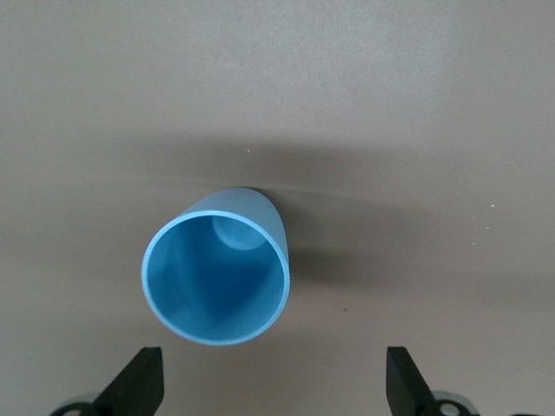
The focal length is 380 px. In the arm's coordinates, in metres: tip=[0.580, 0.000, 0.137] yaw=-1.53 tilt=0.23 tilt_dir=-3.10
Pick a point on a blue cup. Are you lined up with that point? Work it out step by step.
Blue cup: at (214, 265)
Going straight down, the gripper lands at: (281, 290)
Error right in the image ≈ -0.055 m
Error up in the image ≈ -0.020 m (as if seen from straight overhead; perspective puts the point's pixel above the landing spot)
Image right, in the arm's axes = (cos(yaw), sin(yaw)) = (cos(-1.53), sin(-1.53)) = (0.041, -0.999)
Image up, in the arm's axes = (-sin(yaw), cos(yaw)) = (0.999, 0.041)
Move = error right × image right + error up × image up = -0.055 × (0.041, -0.999) + (-0.020) × (0.999, 0.041) = (-0.022, 0.054) m
New position = tip + move = (0.580, 0.000) + (-0.022, 0.054) = (0.558, 0.054) m
Distance to move = √((-0.022)² + 0.054²) = 0.058 m
Lined up (within 0.02 m)? 0.058 ≥ 0.02, so no
